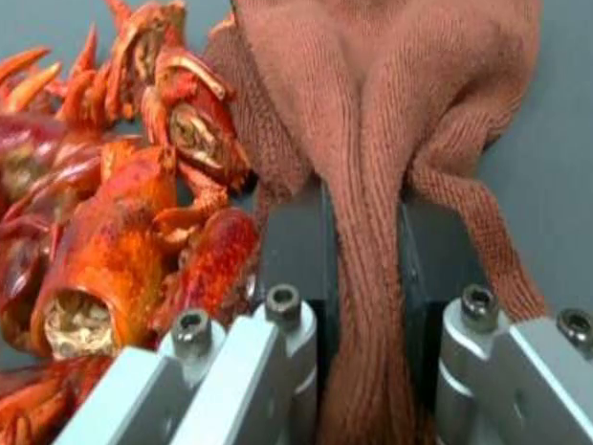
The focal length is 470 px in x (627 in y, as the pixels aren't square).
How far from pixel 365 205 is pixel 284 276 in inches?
1.18

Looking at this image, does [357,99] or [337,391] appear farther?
[357,99]

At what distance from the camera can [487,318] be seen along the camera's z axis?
0.278ft

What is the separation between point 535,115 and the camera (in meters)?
0.178

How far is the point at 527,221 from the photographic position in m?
0.149

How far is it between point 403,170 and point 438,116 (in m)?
0.027

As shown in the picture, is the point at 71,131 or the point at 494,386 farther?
the point at 71,131

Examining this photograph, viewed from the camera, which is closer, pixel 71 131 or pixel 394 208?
pixel 394 208

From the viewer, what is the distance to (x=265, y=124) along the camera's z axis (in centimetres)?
15.8

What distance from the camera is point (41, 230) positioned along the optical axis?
15.2 cm

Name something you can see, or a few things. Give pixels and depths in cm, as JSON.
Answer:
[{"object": "rust-brown towel", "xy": [392, 76], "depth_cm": 13.7}]

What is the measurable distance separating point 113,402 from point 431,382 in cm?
6.2

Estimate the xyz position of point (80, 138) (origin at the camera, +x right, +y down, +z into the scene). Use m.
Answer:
(-0.082, -0.024, 0.180)

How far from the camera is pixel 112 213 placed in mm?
138

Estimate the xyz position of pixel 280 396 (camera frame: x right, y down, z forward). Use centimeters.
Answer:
(-0.3, 2.3, 8.3)

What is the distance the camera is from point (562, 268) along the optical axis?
13.7cm

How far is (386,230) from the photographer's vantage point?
0.371 feet

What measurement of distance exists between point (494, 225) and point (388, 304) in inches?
1.69
